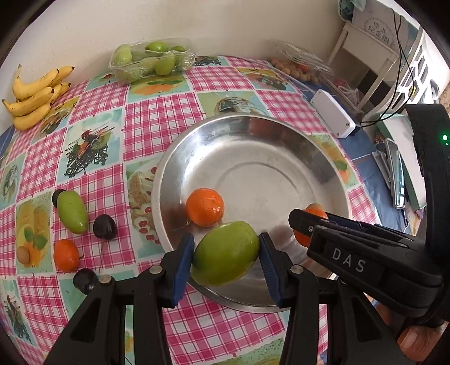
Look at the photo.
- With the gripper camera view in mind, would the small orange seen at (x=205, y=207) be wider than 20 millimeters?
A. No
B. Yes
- B
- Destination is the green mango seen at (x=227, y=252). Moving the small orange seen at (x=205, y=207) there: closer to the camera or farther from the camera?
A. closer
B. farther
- A
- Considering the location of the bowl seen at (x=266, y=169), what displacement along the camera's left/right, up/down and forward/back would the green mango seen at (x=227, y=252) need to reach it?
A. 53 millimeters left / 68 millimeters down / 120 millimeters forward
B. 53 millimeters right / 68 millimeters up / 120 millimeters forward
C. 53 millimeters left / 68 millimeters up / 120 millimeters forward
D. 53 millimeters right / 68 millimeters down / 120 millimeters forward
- B
